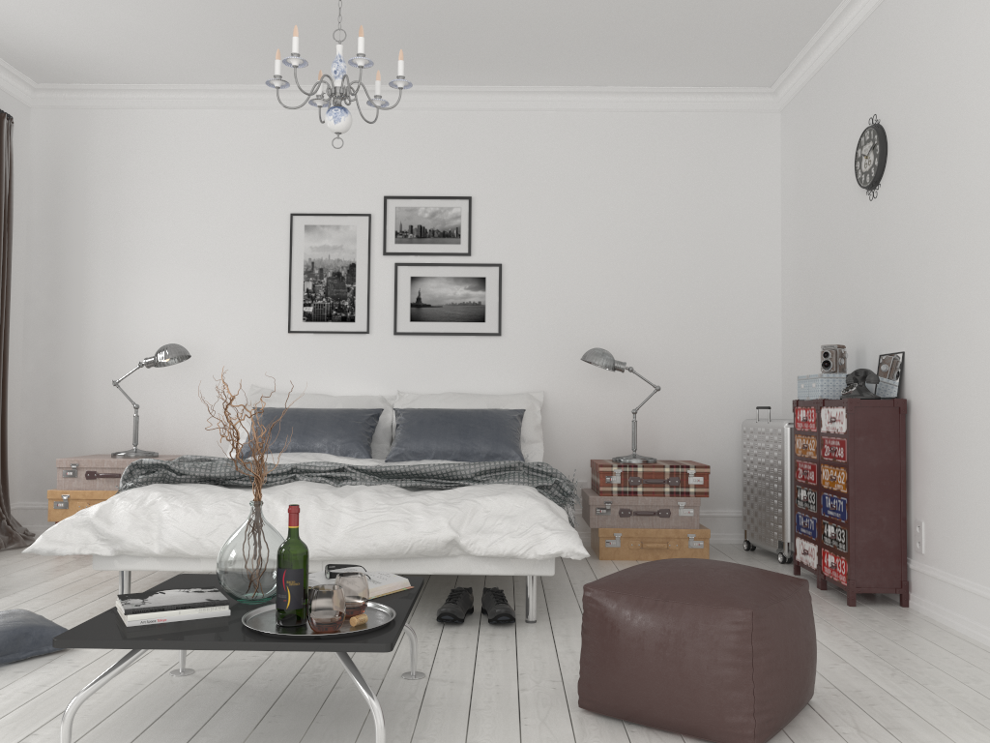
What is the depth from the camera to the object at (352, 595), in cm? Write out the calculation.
Edges: (349, 571), (349, 618)
Real size across the view ≈ 12.7 cm
Apparent size = 618 − 571 = 47 px
Focal length ≈ 860 px
Depth = focal length × real size ÷ apparent size = 860 × 12.7 ÷ 47 = 232.4 cm
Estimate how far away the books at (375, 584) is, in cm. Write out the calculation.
Edges: (308, 584), (410, 585)
Real size across the view ≈ 31.6 cm
Apparent size = √((410 − 308)² + (585 − 584)²) = 102 px
Depth = focal length × real size ÷ apparent size = 860 × 31.6 ÷ 102 = 266.4 cm
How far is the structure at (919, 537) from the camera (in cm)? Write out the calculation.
Edges: (919, 520), (918, 553)
Real size across the view ≈ 15.0 cm
Apparent size = √((919 − 918)² + (553 − 520)²) = 33 px
Depth = focal length × real size ÷ apparent size = 860 × 15.0 ÷ 33 = 390.9 cm
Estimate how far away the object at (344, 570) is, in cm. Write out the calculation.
Edges: (324, 571), (366, 571)
Real size across the view ≈ 13.0 cm
Apparent size = 366 − 324 = 42 px
Depth = focal length × real size ÷ apparent size = 860 × 13.0 ÷ 42 = 266.2 cm
